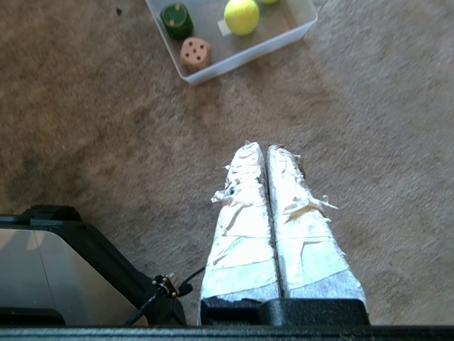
To grasp the tan die located at (195,53), the gripper must open about 5.6 cm.
The z-distance from the camera to the tan die located at (195,53) is 55.4 cm.
The distance from the camera to the green die located at (176,21) is 55.3 cm.
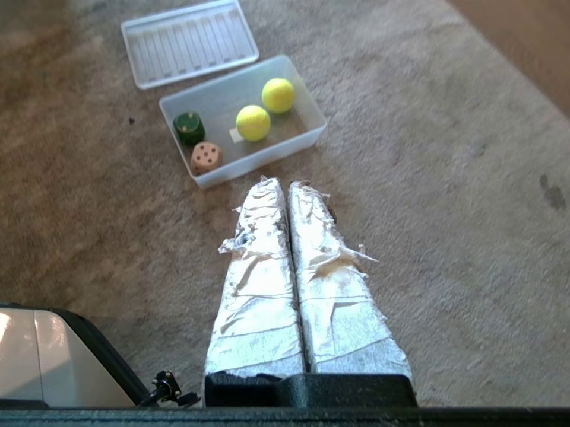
The z-distance from the camera to the tan die located at (205,157) is 69.2 cm.
The distance from the camera to the dark green die located at (189,128) is 71.0 cm.
